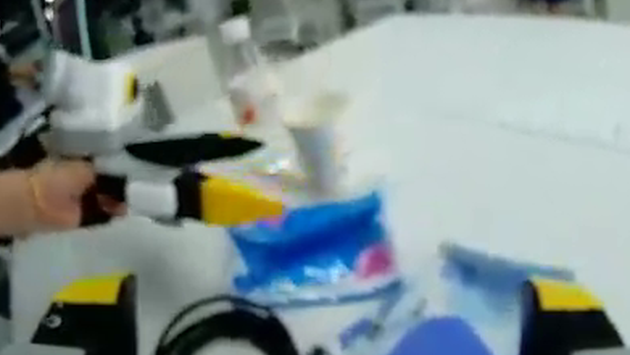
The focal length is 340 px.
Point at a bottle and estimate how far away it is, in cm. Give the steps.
Location: (252, 84)
Opposite edges: (229, 19), (264, 125)
Apparent size = sqrt((264 - 229)**2 + (125 - 19)**2) = 112 px
Actual size ~ 12.0 cm
Depth = focal length * actual size / apparent size = 340 * 12.0 / 112 = 36.4 cm
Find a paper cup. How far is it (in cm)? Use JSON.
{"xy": [316, 139], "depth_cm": 30.7}
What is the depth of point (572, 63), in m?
0.460
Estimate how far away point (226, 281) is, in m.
0.258
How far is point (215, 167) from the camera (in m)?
0.449
